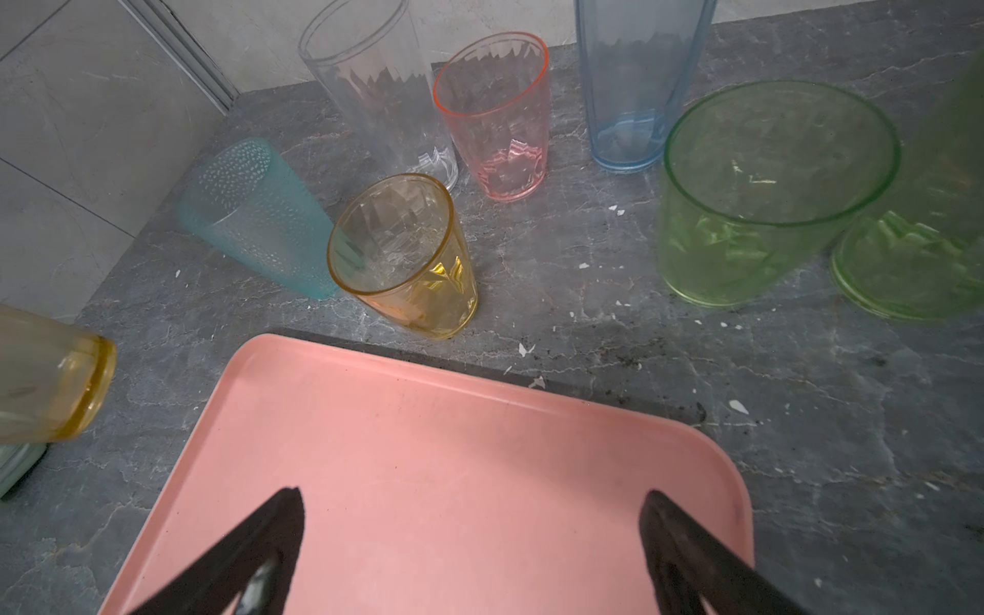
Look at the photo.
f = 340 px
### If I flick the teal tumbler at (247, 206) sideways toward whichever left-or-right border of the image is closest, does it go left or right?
left

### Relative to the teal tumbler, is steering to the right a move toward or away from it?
away from

